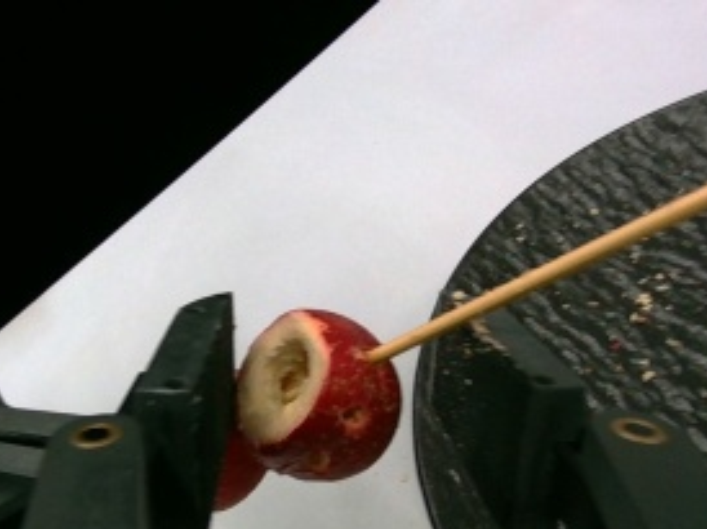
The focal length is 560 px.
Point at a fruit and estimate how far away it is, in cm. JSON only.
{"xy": [321, 396], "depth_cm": 8.5}
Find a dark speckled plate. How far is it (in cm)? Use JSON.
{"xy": [695, 329], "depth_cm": 15.2}
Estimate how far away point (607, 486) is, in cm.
6.0
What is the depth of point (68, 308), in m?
0.421
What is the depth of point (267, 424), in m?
0.092
